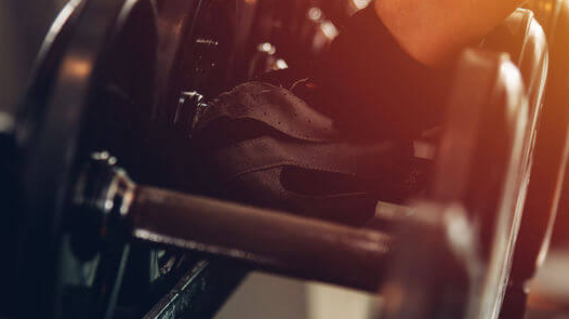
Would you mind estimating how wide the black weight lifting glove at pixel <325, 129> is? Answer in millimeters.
about 87 mm
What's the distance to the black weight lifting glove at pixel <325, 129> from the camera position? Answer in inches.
about 27.7 in
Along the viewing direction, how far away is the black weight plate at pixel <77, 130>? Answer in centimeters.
about 58.3 cm
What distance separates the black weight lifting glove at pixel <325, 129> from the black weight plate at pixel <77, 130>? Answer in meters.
about 0.161 m
